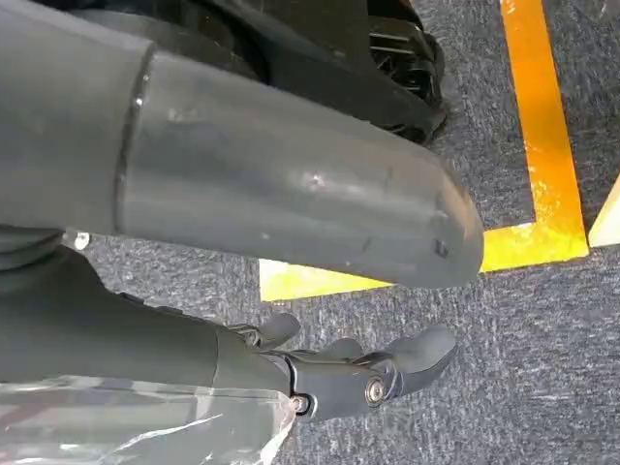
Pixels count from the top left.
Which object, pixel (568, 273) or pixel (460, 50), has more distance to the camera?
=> Pixel (460, 50) is the farther one.
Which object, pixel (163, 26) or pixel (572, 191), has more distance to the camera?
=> Pixel (572, 191) is the farther one.
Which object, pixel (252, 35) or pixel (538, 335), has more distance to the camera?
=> Pixel (538, 335) is the farther one.
